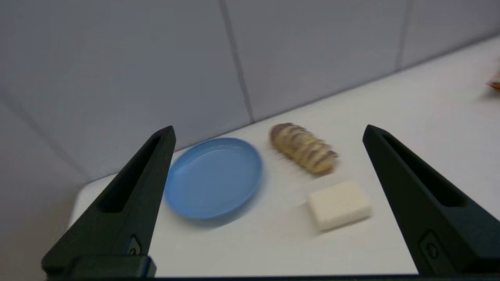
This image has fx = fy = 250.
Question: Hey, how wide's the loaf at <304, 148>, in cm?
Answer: 6.5 cm

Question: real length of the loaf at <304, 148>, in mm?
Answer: 152 mm

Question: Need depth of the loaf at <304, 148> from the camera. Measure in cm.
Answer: 47.0 cm

